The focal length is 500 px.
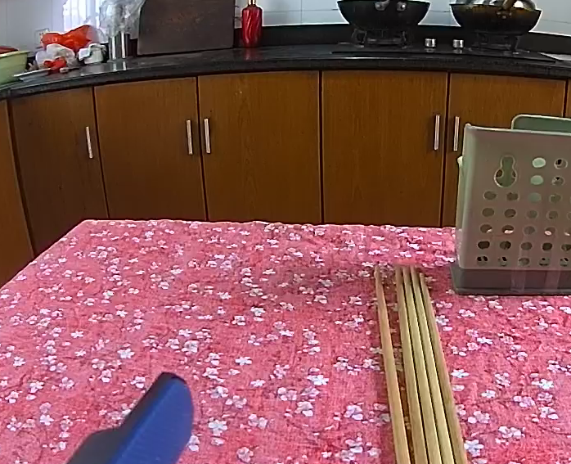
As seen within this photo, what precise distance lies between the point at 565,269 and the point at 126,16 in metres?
1.93

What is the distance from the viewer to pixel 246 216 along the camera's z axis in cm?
157.5

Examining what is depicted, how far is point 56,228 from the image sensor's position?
1.71m

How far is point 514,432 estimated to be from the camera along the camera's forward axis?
0.785 ft

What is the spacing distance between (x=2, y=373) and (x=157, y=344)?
12.4 cm

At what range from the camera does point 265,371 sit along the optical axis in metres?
0.32

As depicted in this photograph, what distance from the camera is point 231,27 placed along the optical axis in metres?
1.82

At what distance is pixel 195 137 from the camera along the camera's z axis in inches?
58.94

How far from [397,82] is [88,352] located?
121.6 cm

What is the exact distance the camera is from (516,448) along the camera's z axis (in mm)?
229

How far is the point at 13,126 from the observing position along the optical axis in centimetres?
158.1

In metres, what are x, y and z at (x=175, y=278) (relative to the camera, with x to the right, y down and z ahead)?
(-0.099, 0.040, 0.441)

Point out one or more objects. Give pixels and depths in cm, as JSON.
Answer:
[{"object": "perforated holder", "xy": [529, 214], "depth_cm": 34.9}]

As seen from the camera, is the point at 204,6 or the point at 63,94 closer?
the point at 63,94

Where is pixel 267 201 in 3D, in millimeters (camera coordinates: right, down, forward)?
(-55, -92, 1546)

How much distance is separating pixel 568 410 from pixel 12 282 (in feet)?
1.58

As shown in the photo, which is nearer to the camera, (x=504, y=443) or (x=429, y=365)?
(x=504, y=443)

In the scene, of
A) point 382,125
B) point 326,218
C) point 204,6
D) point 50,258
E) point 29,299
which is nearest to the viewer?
point 29,299
